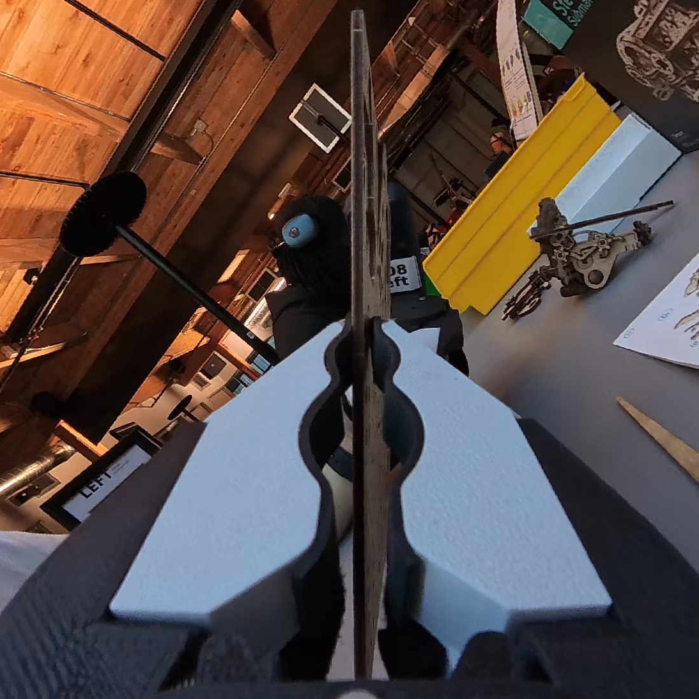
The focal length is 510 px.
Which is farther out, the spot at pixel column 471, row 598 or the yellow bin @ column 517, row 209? Between the spot at pixel column 471, row 598 and the yellow bin @ column 517, row 209, the one lying at greater depth is the yellow bin @ column 517, row 209.
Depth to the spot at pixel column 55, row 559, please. The spot at pixel column 55, row 559 lies at roughly 0.071 m from the camera.
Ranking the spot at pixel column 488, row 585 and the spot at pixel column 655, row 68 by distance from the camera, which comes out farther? In this photo, of the spot at pixel column 488, row 585 and the spot at pixel column 655, row 68, the more distant one is the spot at pixel column 655, row 68.
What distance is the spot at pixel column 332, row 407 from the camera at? Measured from the camera, the spot at pixel column 332, row 407 is 0.104 m away.
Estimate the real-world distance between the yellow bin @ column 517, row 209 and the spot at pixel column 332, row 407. From the yellow bin @ column 517, row 209 to the spot at pixel column 332, row 407 it is 0.580 m.
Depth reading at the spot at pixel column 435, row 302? The camera is separated from the spot at pixel column 435, row 302 by 0.368 m.
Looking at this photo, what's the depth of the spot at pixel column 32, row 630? The camera sees the spot at pixel column 32, row 630 at a depth of 0.062 m.
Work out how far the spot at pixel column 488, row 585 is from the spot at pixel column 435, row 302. The real-world distance between the spot at pixel column 488, row 585 and the spot at pixel column 435, row 302 is approximately 0.312 m.
